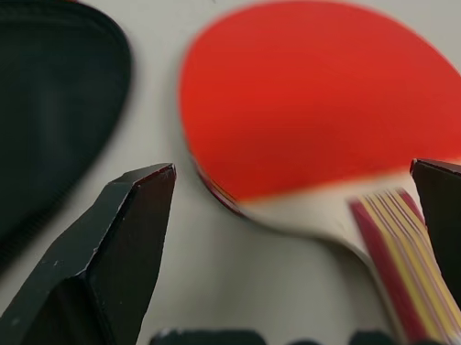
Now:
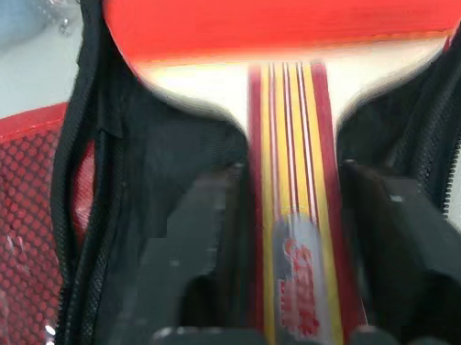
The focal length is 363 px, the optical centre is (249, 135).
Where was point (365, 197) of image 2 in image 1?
on the gripper
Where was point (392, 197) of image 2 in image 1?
on the gripper
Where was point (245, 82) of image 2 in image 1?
moved
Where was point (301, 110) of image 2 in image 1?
moved
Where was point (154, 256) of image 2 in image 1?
on the gripper
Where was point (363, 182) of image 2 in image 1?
on the gripper
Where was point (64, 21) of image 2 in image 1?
out of view
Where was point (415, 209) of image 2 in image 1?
on the gripper
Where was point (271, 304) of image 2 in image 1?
out of view
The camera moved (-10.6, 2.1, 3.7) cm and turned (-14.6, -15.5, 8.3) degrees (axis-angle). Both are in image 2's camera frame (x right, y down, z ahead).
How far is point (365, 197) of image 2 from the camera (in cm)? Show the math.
Match in image 1: it moves with the camera, so can't triangulate
Depth by eye ~ 8.2 cm
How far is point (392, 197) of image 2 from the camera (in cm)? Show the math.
Match in image 1: it moves with the camera, so can't triangulate
Depth by eye ~ 7.3 cm
